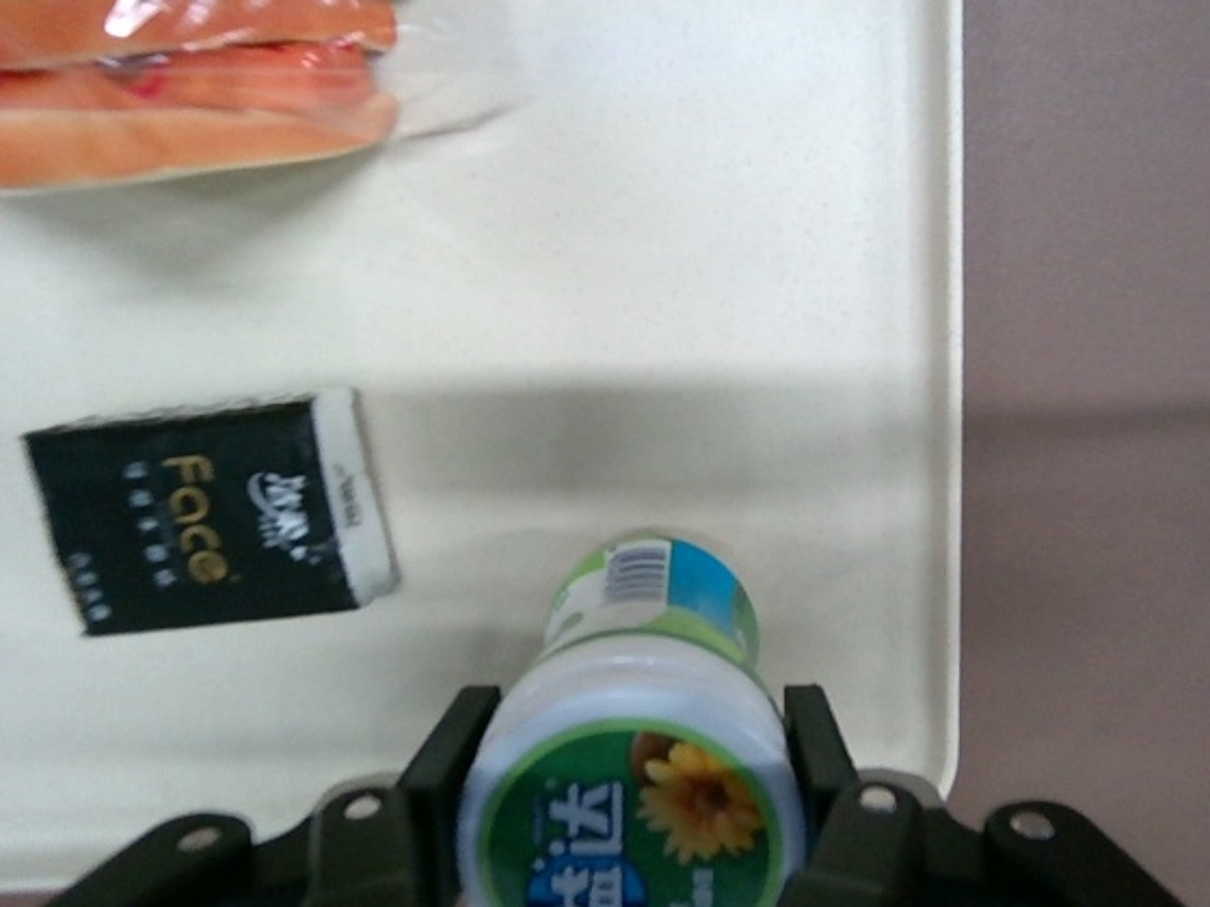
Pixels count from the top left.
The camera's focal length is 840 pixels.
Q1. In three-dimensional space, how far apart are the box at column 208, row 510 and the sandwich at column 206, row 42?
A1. roughly 10.4 cm

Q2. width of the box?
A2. It measures about 5.1 cm.

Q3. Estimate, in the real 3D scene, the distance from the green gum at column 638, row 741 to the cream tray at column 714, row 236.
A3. Looks like 12.8 cm.

